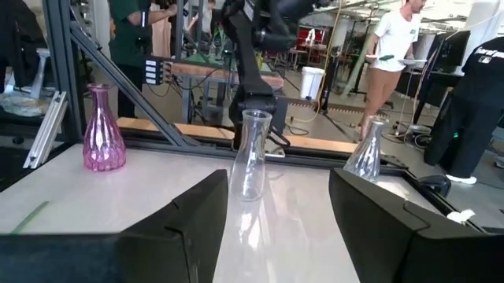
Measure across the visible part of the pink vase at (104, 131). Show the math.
Actual span ≈ 14.8 cm
Opposite edges: (104, 85), (104, 170)
Span in the image = 170 - 85 = 85 px
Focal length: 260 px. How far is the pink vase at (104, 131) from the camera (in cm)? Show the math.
Depth = focal length * actual span / span in the image = 260 * 14.8 / 85 = 45.3 cm
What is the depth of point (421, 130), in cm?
348.4
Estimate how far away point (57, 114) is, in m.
0.47
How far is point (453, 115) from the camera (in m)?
2.45
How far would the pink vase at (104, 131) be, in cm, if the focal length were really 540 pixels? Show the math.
Depth = focal length * actual span / span in the image = 540 * 14.8 / 85 = 94.0 cm
